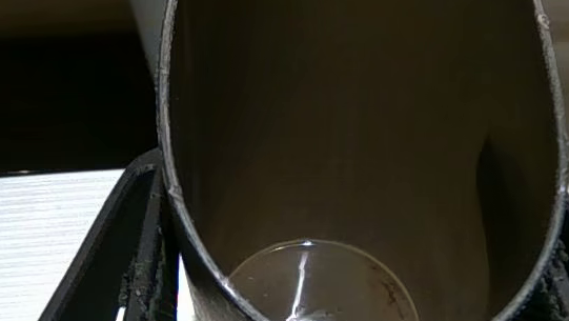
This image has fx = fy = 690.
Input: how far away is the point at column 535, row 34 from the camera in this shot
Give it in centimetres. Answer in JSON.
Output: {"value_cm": 8.9}
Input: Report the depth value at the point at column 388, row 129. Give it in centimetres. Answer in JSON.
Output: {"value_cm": 12.9}
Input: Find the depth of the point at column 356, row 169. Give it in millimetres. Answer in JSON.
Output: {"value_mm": 141}
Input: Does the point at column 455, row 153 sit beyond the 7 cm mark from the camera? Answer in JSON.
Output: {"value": true}
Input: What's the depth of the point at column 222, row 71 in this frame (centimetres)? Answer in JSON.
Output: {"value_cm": 11.7}
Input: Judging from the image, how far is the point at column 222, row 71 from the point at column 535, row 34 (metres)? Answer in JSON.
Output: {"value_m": 0.051}
